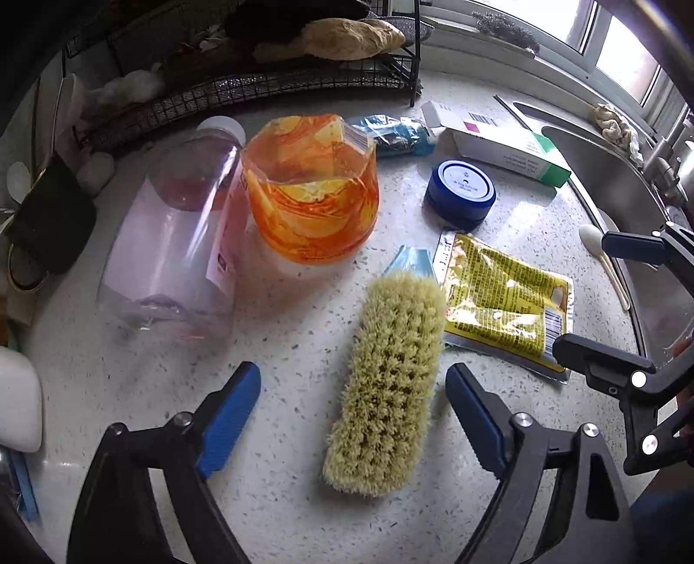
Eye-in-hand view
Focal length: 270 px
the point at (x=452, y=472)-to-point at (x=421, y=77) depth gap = 6.6 inches.
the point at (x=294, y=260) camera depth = 5.1 inches.
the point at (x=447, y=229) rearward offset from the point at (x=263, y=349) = 1.2 inches.
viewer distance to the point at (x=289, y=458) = 4.0 inches.
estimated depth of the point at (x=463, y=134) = 6.5 inches.
